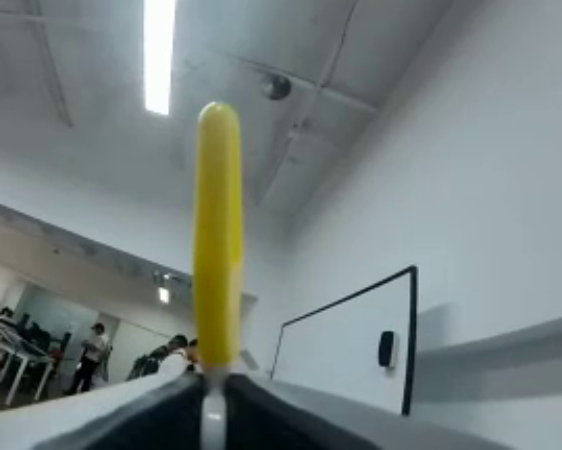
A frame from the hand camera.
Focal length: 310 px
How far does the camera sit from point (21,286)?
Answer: 433.0 cm
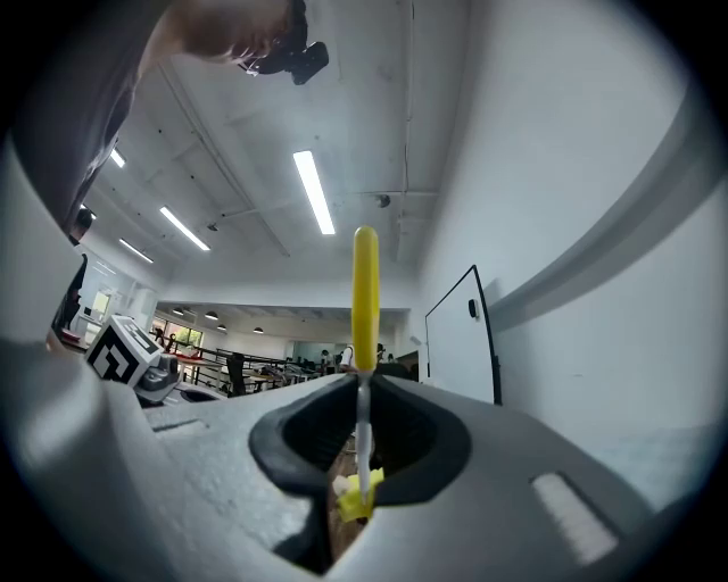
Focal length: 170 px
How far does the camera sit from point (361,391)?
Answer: 10.3 cm
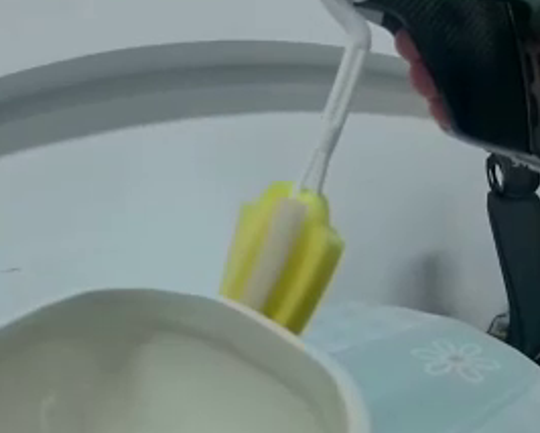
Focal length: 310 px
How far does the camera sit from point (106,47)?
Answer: 75.5 cm
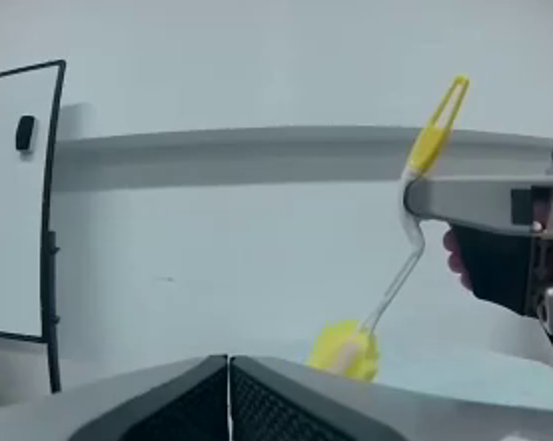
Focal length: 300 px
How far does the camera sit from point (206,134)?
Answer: 106.7 cm
